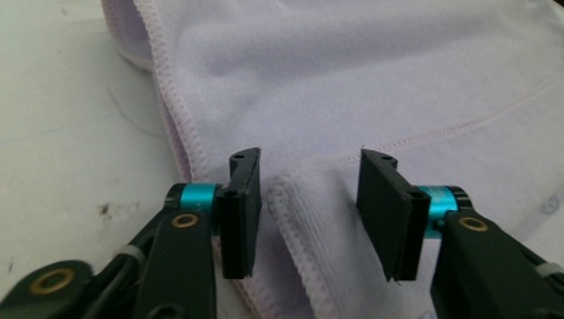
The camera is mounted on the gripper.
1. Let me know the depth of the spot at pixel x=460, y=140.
164 mm
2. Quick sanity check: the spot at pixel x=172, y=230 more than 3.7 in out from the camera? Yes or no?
No
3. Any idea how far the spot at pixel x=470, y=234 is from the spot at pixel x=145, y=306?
67 mm
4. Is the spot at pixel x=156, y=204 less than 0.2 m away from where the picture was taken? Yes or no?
Yes
